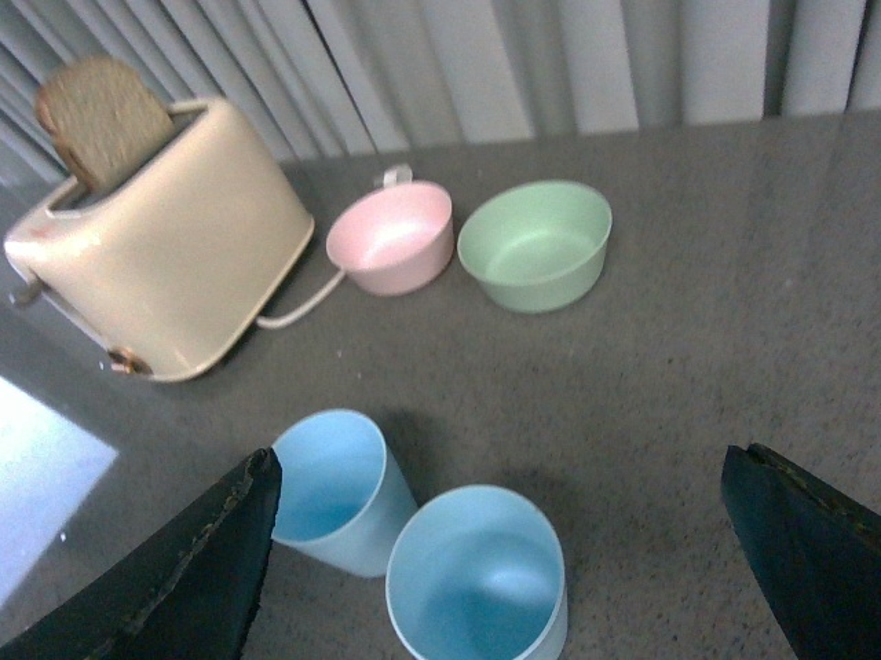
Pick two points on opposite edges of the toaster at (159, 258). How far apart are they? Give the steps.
Physical size ≈ 22.3 cm
Edge pixels: (72, 321), (281, 171)
Size in the image = sqrt((281 - 72)^2 + (321 - 171)^2) = 257 px
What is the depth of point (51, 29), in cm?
70.7
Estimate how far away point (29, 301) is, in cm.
39.7
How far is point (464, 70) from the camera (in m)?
0.562
